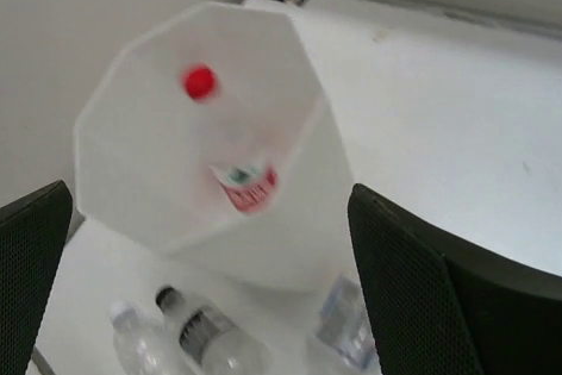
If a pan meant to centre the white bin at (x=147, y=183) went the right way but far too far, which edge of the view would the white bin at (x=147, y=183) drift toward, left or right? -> right
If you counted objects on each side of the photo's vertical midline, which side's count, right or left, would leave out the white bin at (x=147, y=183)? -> right
